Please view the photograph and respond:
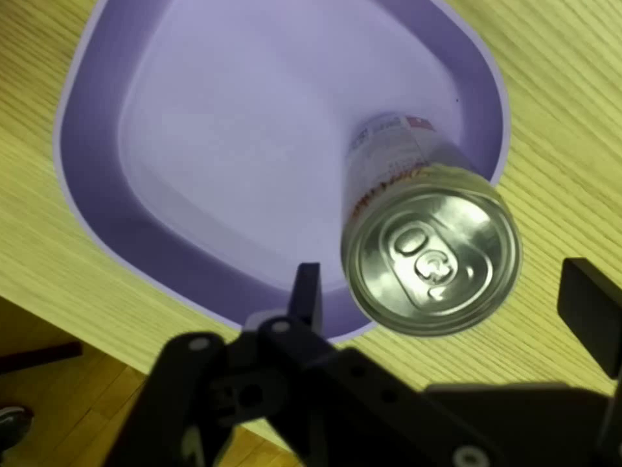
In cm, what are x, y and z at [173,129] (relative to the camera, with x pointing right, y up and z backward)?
(-6.8, 5.2, -24.3)

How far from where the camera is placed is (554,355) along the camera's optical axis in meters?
0.276

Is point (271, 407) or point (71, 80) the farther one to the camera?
point (71, 80)

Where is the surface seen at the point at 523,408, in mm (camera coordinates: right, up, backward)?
(41, -34, -89)

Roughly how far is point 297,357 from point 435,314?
62 mm

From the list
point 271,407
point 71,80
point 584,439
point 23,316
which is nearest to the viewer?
point 584,439

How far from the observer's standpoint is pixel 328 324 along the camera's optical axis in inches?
9.86

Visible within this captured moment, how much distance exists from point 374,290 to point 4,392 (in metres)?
1.482

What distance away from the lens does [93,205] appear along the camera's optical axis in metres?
0.241

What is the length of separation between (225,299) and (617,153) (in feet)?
0.695

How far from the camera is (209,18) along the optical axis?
22.1 cm

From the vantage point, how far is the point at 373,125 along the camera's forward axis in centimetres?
21.8

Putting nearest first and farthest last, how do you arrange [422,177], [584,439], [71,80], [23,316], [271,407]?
[584,439] → [271,407] → [422,177] → [71,80] → [23,316]

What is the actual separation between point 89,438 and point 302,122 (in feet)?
4.625

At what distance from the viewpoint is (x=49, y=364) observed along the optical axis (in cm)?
126.0

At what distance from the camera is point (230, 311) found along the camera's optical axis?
0.806 feet

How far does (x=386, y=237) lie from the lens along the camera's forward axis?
141 millimetres

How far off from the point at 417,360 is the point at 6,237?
0.809 feet

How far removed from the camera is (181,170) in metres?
0.250

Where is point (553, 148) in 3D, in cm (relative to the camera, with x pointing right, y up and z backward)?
(12.2, 4.3, -22.9)

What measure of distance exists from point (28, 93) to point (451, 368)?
27.5 cm

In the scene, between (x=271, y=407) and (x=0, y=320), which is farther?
(x=0, y=320)

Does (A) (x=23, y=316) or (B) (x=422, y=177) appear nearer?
(B) (x=422, y=177)
